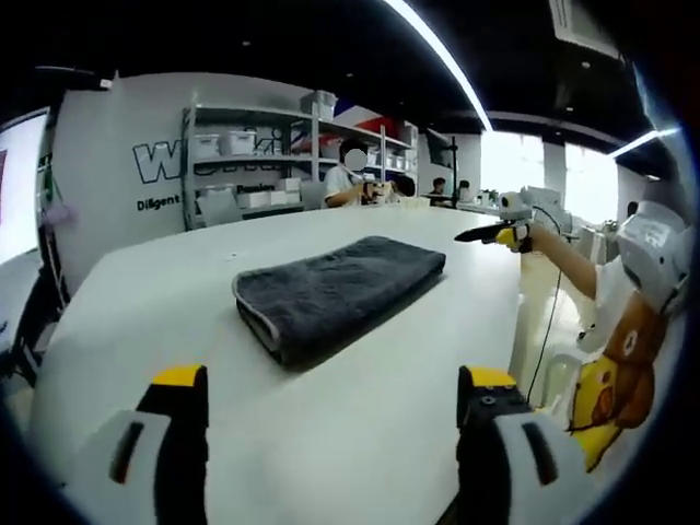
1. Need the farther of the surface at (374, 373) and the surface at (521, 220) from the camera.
The surface at (521, 220).
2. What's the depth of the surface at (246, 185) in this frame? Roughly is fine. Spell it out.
Two hundred forty-three centimetres.
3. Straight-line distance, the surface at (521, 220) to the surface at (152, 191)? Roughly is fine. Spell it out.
Two hundred seventy-one centimetres.
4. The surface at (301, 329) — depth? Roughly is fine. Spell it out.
Twenty-two centimetres.
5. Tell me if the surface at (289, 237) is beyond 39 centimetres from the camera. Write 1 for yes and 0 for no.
1
